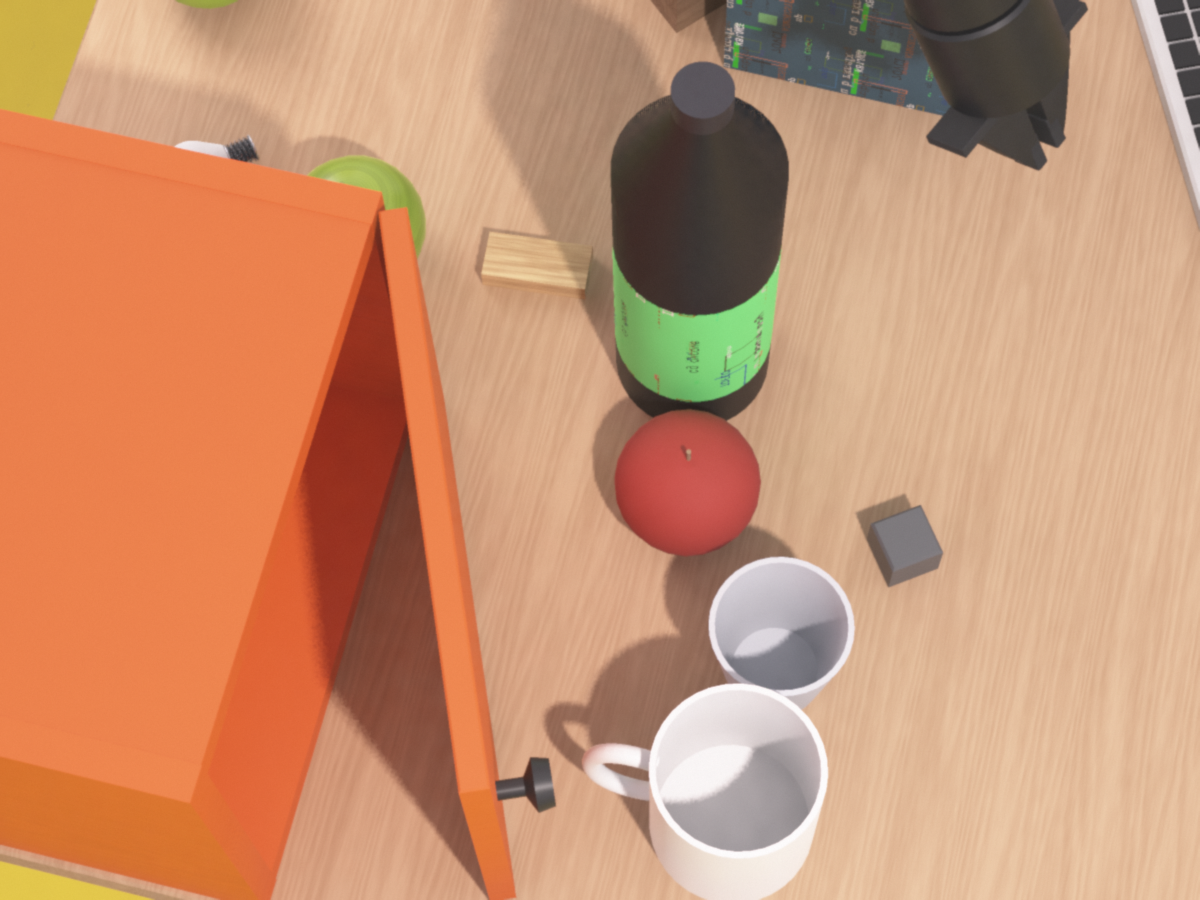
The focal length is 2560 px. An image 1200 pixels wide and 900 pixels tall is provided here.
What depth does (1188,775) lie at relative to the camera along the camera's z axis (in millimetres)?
1377

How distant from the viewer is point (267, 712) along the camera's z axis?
1.380 m

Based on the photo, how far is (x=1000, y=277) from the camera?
1.486 m

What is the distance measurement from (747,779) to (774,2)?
17.35 inches

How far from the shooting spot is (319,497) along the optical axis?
1.425 meters

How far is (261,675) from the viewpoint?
4.554 feet

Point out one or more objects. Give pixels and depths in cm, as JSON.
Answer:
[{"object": "cup", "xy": [781, 628], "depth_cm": 140.6}, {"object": "block", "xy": [537, 265], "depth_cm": 147.8}]

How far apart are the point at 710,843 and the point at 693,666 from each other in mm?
100

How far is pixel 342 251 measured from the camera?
1228mm

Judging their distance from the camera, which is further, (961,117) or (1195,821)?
(1195,821)

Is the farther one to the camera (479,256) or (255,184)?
(479,256)

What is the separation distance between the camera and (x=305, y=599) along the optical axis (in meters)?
1.403

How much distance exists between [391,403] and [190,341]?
9.68 inches

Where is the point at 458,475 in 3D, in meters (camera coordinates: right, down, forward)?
(-0.080, 0.014, 1.447)

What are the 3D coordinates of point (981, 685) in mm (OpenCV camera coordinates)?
(209, 129, 1397)

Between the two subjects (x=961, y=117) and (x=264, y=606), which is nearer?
(x=961, y=117)

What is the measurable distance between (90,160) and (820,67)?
1.537 ft

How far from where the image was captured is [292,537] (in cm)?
141.7
